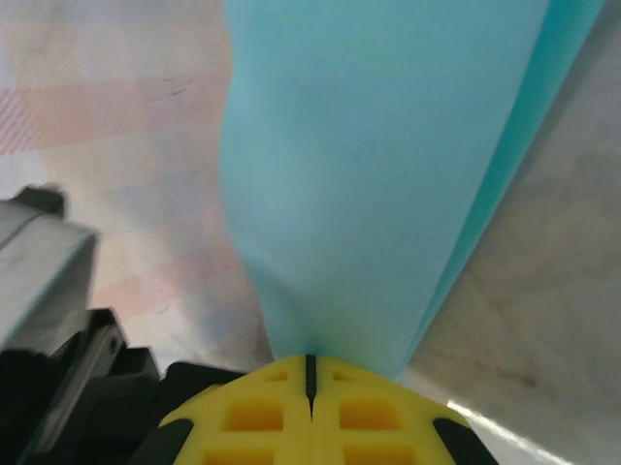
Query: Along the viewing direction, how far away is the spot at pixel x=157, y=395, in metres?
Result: I'd estimate 0.110 metres.
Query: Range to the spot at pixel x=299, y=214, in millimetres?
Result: It's roughly 90 millimetres from the lens.
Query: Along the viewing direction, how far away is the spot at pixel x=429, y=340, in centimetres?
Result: 8.8 centimetres from the camera.
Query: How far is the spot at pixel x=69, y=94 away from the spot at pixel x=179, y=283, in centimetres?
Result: Approximately 11.7 centimetres.
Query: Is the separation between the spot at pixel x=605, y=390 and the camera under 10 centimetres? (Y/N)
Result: Y
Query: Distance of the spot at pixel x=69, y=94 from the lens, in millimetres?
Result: It's roughly 198 millimetres from the lens.
